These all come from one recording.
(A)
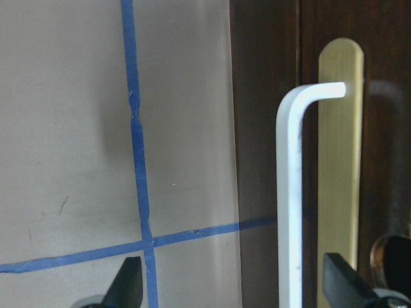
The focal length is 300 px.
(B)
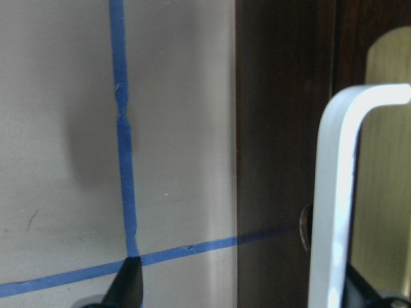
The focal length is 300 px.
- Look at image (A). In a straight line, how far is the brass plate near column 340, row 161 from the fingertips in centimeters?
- roughly 7.9 cm
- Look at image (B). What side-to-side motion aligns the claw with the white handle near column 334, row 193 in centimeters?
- 4.3 cm to the right
